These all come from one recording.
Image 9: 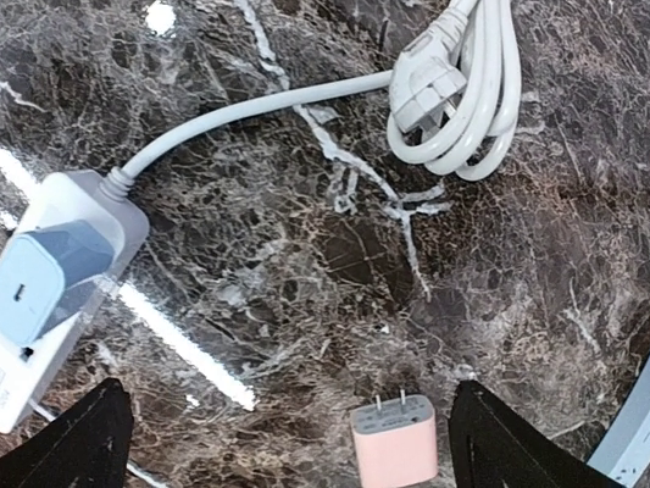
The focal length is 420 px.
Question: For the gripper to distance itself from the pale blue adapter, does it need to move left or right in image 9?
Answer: right

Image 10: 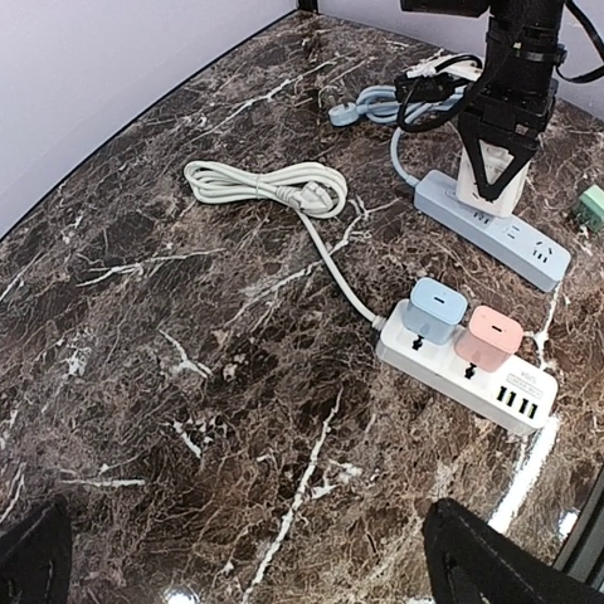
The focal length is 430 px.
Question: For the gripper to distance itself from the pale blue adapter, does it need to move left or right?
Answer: left

